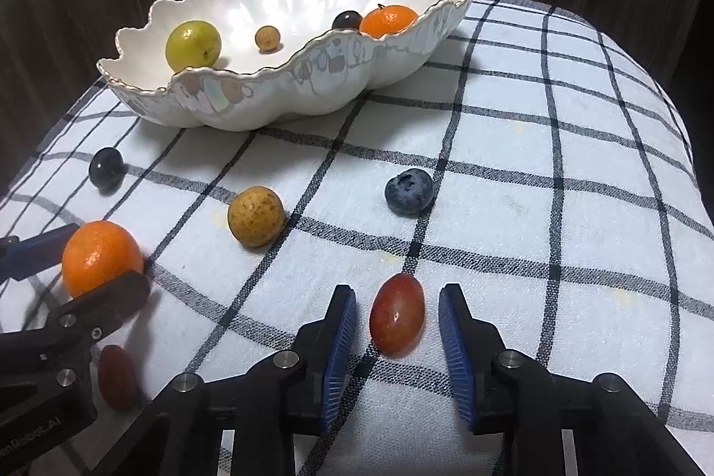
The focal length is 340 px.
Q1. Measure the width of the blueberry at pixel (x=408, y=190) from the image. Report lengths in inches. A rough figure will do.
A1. 1in wide.

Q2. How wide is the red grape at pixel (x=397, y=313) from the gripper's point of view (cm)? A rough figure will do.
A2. Around 2cm, I'd say.

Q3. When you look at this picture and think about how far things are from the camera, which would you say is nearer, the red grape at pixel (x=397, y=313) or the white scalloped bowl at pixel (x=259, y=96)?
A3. The red grape sits closer.

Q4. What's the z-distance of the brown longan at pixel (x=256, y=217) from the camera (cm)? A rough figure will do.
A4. The brown longan at pixel (x=256, y=217) sits about 13cm away.

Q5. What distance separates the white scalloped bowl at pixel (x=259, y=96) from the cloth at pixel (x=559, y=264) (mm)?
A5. Looks like 152mm.

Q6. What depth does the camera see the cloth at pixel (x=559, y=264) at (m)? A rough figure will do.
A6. Depth: 0.13m.

